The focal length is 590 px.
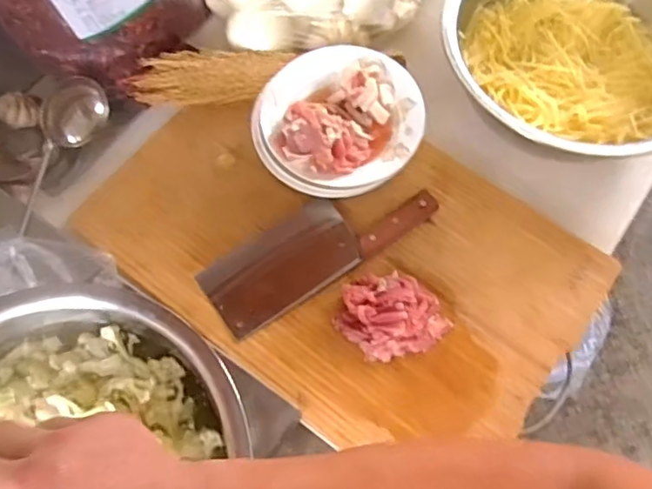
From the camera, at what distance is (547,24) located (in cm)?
85.4

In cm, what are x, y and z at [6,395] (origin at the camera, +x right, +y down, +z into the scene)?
(-30.4, 14.4, 56.0)

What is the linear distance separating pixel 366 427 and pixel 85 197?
1.480 ft

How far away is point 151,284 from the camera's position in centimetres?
71.8

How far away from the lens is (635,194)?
2.549 feet

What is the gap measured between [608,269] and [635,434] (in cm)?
90.5

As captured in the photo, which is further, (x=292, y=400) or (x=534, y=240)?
(x=534, y=240)

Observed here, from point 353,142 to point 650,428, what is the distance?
1174 mm

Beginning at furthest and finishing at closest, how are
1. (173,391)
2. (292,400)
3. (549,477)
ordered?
(292,400)
(173,391)
(549,477)

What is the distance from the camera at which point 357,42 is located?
2.740 ft

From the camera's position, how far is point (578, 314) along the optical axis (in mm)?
700

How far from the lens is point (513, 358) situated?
675mm

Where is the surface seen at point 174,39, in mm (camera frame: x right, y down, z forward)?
(-219, -296, 850)

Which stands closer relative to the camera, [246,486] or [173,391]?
[246,486]

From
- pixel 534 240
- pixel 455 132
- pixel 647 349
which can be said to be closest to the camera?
pixel 534 240

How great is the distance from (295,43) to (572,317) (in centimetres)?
52.3

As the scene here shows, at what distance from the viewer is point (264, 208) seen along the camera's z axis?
0.755m

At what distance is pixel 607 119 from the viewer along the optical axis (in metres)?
0.784

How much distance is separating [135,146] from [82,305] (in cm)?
30.0

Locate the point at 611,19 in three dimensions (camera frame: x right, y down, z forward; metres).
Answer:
(0.415, -0.327, 0.856)

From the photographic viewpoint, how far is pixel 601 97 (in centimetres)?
79.7

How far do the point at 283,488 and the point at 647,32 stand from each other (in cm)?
83.6
